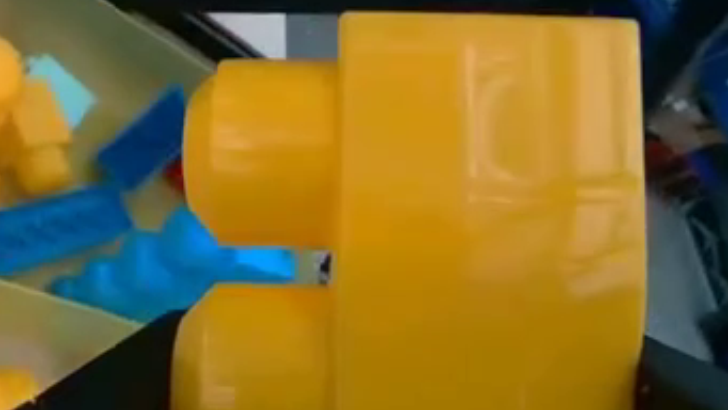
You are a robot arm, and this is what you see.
[INFO] measured depth of the point at (280, 351): 8.6 cm
[INFO] range to the point at (82, 208): 37.8 cm
[INFO] lens-to-point at (319, 402) distance: 8.5 cm
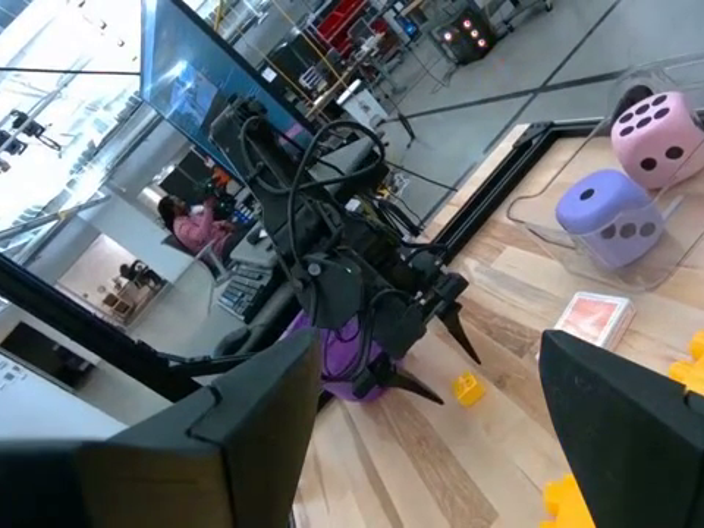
[INFO] measured depth of the point at (427, 187): 357.7 cm
[INFO] range to the point at (289, 411): 8.4 cm
[INFO] lens-to-point at (539, 115) distance: 298.4 cm
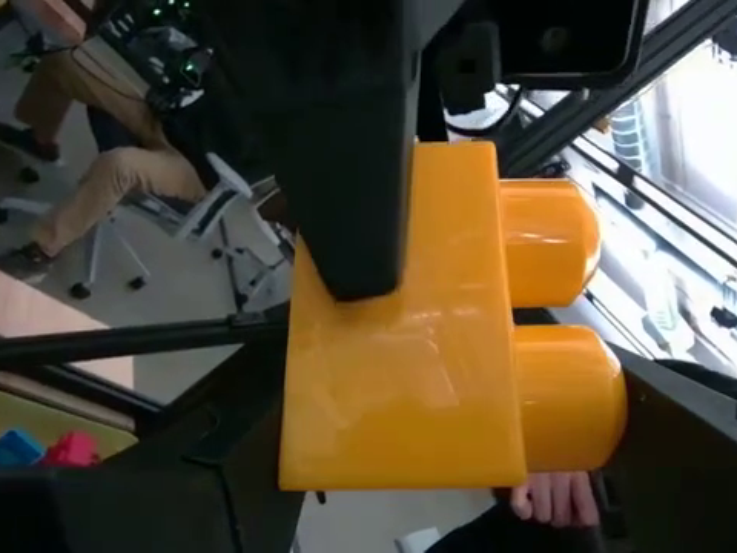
[INFO] measured depth of the point at (95, 349): 46.7 cm
[INFO] range to the point at (688, 324): 395.1 cm
[INFO] lens-to-point at (307, 340) distance: 8.8 cm
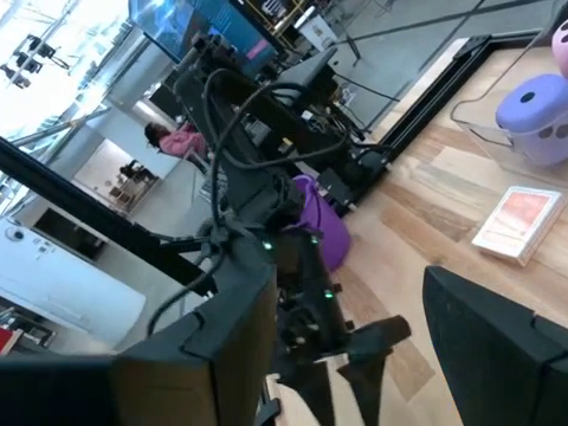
[INFO] measured depth of the point at (342, 270): 66.4 cm
[INFO] range to the point at (354, 277): 62.3 cm
[INFO] lens-to-point at (253, 247) distance: 33.6 cm
